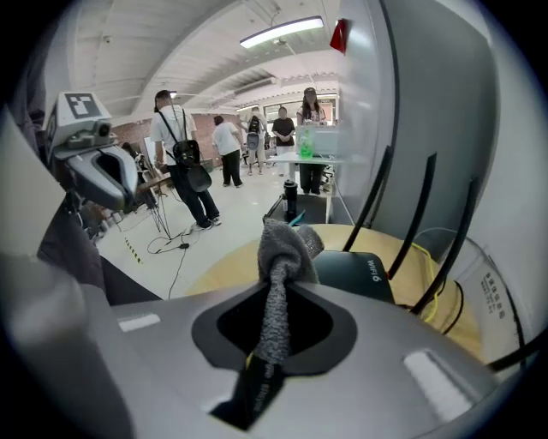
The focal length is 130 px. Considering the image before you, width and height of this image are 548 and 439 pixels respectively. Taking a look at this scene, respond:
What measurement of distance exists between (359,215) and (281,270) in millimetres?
348

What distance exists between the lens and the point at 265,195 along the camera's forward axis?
2258mm

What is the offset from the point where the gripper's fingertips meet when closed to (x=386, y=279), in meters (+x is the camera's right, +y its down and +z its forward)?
(0.170, 0.039, 0.036)

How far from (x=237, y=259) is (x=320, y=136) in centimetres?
96.7

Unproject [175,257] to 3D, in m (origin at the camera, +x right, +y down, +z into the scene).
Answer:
(-1.156, 0.479, 1.266)

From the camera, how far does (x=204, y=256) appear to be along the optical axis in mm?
1266

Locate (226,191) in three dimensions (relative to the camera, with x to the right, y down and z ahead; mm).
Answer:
(-1034, -544, 2663)

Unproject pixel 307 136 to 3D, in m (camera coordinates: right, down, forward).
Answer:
(0.244, -0.586, 0.843)

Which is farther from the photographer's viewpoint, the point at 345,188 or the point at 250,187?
the point at 250,187

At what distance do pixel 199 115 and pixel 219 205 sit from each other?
3740mm

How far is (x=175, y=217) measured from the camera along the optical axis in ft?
6.53

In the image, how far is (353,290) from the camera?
143 millimetres

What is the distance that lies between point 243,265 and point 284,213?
609mm

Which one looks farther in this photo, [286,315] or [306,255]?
[306,255]

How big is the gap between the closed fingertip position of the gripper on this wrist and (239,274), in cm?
15.4

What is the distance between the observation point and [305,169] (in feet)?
6.51

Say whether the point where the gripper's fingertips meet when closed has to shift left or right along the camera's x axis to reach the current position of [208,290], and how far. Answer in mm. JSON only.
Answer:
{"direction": "left", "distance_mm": 116}

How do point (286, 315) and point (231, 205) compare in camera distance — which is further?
point (231, 205)

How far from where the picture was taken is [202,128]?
11.590 ft

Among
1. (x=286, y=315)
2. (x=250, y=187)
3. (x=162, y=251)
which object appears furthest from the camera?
(x=250, y=187)

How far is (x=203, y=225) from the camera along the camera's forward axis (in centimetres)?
163.8

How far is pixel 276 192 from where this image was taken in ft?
7.60

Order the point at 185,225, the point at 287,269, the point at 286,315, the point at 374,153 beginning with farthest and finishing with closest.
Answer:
the point at 185,225 > the point at 374,153 > the point at 287,269 > the point at 286,315

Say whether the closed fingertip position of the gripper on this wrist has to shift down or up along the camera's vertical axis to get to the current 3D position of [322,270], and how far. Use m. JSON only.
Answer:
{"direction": "down", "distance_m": 0.027}

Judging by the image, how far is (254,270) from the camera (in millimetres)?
241

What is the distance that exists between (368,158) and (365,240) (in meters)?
0.21

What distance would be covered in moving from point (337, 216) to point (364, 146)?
1.276 feet
